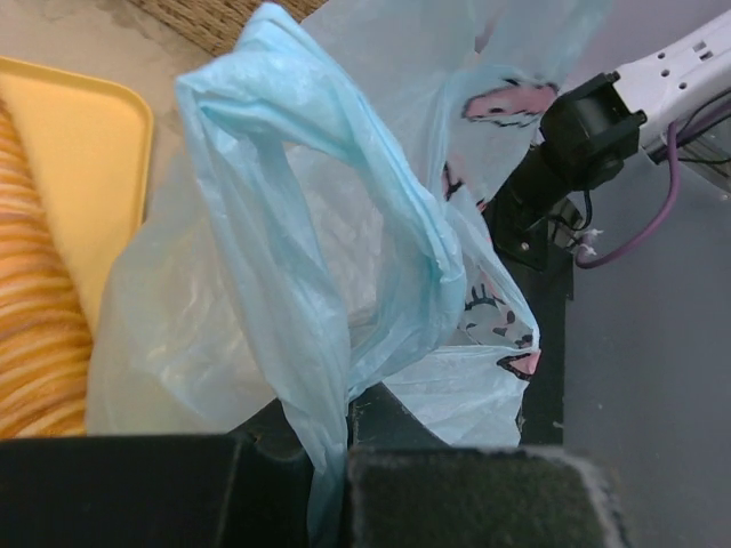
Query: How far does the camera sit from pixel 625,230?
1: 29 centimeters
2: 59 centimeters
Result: 2
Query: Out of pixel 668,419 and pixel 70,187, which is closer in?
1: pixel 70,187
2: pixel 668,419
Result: 1
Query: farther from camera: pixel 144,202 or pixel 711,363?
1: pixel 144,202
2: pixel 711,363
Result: 2
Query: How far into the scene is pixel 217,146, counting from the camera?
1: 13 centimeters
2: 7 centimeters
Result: 2
